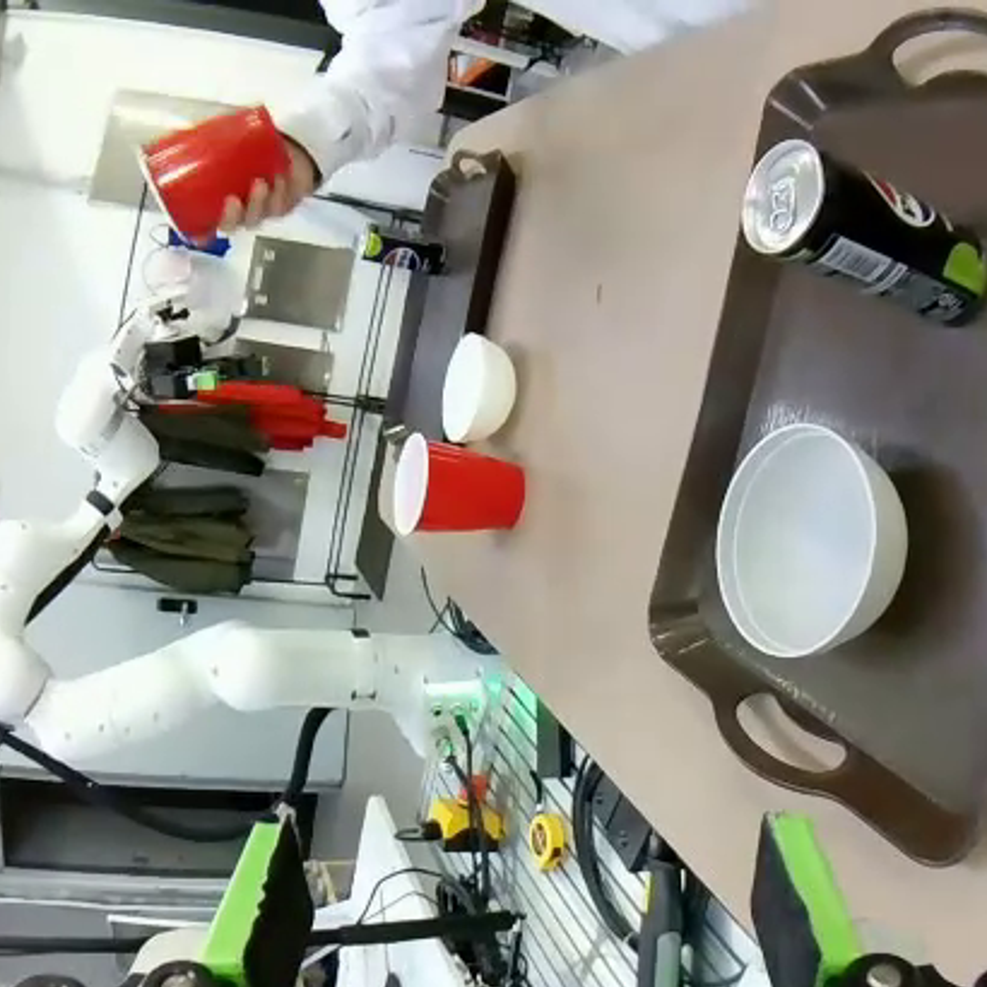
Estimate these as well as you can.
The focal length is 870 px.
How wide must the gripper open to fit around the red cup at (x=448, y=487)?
About 7.7cm.
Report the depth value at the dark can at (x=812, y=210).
About 30.7cm.
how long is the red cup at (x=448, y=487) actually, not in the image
About 12.7cm.
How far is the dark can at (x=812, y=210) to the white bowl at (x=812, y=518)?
About 17.9cm.
